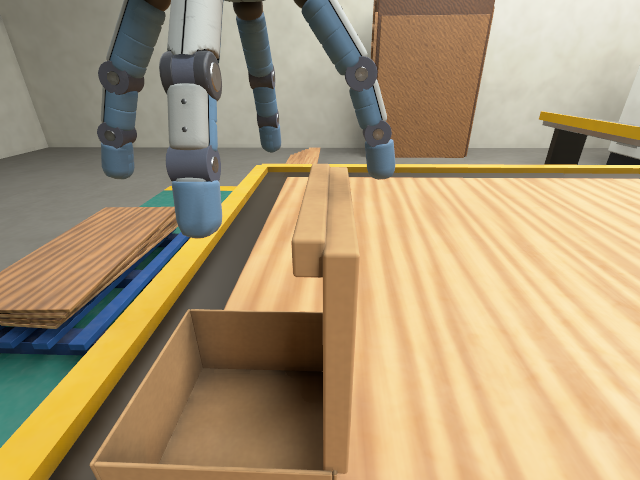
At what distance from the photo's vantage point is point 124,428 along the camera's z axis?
243 millimetres

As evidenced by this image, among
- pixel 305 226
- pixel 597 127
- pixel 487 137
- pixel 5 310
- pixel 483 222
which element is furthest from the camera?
pixel 487 137

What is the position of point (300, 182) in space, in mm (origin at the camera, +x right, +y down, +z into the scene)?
(-65, -192, 1099)

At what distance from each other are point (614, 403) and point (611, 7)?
7.00 metres

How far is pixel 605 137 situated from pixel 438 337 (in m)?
4.08

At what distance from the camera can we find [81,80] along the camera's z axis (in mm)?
5579

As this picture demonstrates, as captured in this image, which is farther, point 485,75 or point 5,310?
point 485,75

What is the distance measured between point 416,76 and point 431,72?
0.679 feet

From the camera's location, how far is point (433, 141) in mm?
4994

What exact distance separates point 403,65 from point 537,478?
16.782ft

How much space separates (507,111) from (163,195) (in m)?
5.48

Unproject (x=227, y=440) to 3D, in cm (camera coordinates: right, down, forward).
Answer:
(-8.8, 19.0, 31.2)

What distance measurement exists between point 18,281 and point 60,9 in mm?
5843

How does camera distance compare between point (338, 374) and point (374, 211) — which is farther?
point (374, 211)

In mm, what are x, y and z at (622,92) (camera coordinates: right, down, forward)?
(4898, -2388, 5328)

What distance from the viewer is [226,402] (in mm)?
349

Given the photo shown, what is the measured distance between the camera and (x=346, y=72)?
0.18 metres

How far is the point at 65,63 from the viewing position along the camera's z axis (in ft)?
17.96

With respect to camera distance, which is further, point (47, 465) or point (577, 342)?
point (577, 342)

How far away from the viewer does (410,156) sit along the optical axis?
201.05 inches

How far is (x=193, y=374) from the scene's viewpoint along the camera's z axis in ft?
1.20

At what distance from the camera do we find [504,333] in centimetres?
44.6

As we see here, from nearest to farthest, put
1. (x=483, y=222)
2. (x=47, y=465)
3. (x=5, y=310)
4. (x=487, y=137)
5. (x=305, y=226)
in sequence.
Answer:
(x=305, y=226), (x=47, y=465), (x=483, y=222), (x=5, y=310), (x=487, y=137)
